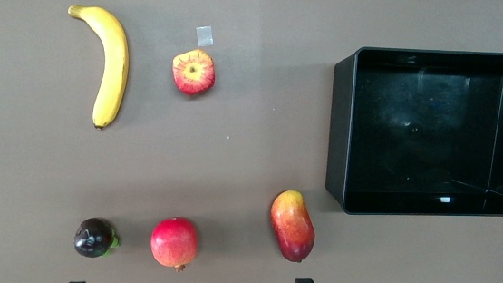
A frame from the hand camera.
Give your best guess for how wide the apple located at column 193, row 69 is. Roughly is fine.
About 6 centimeters.

